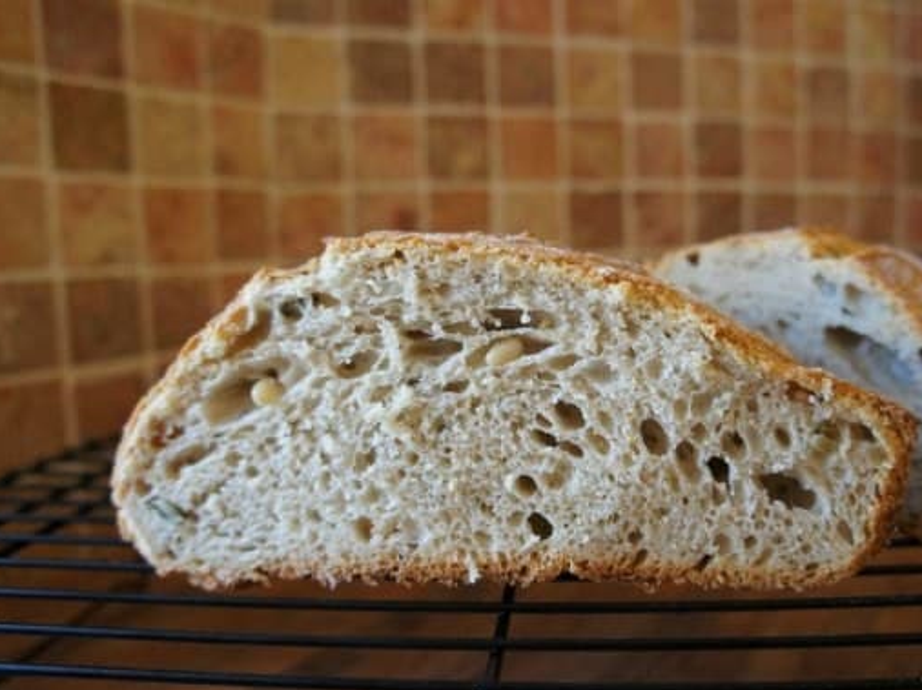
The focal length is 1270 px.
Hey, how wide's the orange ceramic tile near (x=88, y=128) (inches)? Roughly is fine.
My estimate is 1 in.

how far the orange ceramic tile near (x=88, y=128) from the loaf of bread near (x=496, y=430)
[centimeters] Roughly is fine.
Around 18 cm.

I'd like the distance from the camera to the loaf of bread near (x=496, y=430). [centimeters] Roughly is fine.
About 28 cm.

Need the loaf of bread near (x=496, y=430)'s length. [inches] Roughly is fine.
Estimated 7 in.

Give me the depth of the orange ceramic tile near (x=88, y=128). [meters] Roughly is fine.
0.37 m from the camera.

